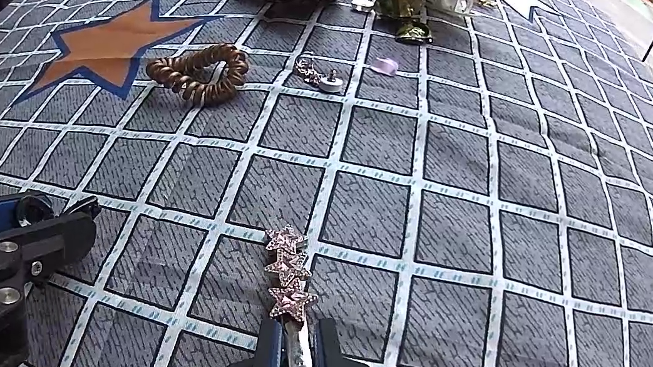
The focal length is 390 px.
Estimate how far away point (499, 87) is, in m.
0.208
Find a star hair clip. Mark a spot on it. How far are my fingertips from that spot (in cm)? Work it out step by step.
Where the fingertips would meet: at (296, 341), depth ≈ 12.9 cm
Star hair clip: at (292, 298), depth ≈ 13.9 cm
Ahead = object depth - fingertip depth = 13.9 - 12.9 = 1.0 cm
Right of the fingertips ≈ -0.2 cm
Down from the fingertips ≈ -1.4 cm
Distance = √(ahead² + right² + down²) = √(1.0² + (-0.2)² + (-1.4)²) = 1.7 cm
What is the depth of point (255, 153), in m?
0.177
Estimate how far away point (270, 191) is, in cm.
16.7
